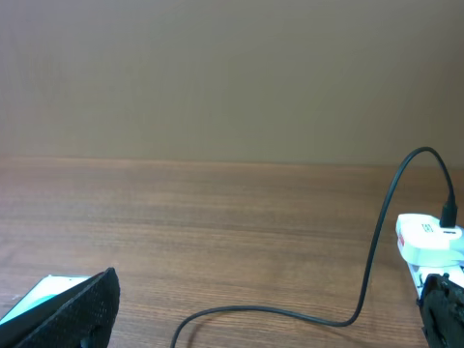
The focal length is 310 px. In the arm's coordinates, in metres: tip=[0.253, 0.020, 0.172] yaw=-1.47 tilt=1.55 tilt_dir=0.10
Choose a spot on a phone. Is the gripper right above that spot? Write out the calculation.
Phone: at (53, 284)
Spot straight below the gripper: below the picture
Gap right in the picture ≈ -0.239 m
Gap up in the picture ≈ 0.180 m
Picture right, in the arm's axes = (cos(yaw), sin(yaw)) = (cos(-1.47), sin(-1.47)) = (0.101, -0.995)
Picture up, in the arm's axes = (-sin(yaw), cos(yaw)) = (0.995, 0.101)
Move = gap right × picture right + gap up × picture up = -0.239 × (0.101, -0.995) + 0.180 × (0.995, 0.101) = (0.155, 0.256) m
Target = tip + move = (0.253, 0.020) + (0.155, 0.256) = (0.408, 0.276) m
Distance to move = √(0.155² + 0.256²) = 0.299 m
Lined up (within 0.02 m)? 0.299 ≥ 0.02, so no
